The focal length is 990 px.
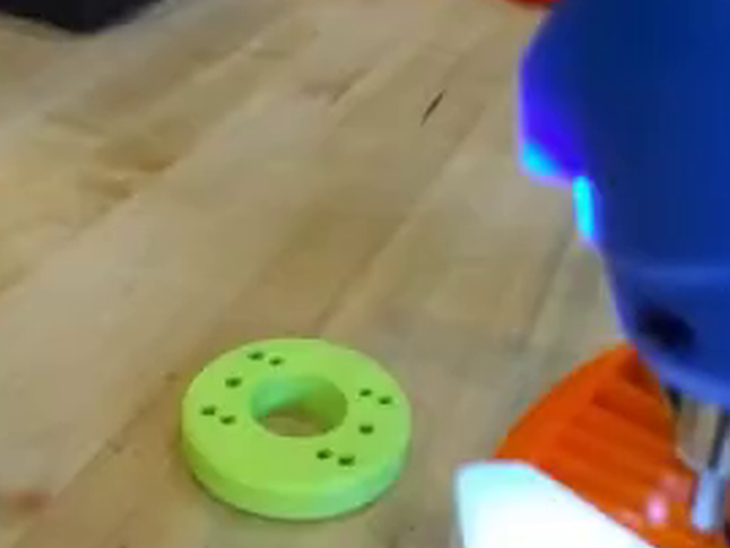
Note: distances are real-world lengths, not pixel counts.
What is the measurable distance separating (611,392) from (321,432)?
0.28 m

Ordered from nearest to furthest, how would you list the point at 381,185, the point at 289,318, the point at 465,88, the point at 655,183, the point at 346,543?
the point at 655,183 → the point at 346,543 → the point at 289,318 → the point at 381,185 → the point at 465,88

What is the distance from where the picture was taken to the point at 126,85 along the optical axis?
0.65 meters

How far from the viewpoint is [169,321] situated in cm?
45.2

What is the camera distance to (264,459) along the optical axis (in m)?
0.36

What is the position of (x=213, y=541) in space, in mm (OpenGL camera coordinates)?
(-54, -95, -349)

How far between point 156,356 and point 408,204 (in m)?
0.19

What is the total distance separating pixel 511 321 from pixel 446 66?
1.015ft

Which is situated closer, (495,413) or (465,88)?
(495,413)

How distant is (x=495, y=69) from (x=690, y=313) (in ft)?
2.18

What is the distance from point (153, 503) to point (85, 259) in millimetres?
164

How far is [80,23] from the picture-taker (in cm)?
70.7

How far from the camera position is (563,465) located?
111 millimetres

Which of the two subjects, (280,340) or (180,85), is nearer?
(280,340)

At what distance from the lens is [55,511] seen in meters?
0.35

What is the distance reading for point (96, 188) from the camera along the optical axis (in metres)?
0.54

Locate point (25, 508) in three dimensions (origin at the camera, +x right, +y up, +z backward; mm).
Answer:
(-120, -83, -354)

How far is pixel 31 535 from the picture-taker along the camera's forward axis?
345 mm

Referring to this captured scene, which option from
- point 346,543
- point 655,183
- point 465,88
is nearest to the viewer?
point 655,183

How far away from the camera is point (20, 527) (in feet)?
1.14

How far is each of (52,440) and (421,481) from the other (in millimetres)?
142

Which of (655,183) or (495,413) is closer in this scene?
(655,183)

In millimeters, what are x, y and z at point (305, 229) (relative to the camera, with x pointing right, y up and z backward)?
(-31, 23, -530)
